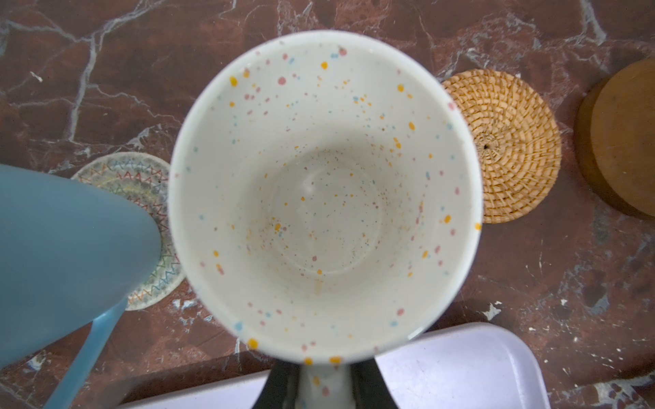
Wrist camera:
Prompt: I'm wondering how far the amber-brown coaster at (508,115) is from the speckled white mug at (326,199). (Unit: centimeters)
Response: ~14.9 cm

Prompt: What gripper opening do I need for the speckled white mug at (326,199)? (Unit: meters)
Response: ~0.089 m

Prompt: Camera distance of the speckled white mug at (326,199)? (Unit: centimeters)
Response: ~14.5 cm

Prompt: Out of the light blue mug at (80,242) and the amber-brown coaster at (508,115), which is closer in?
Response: the light blue mug

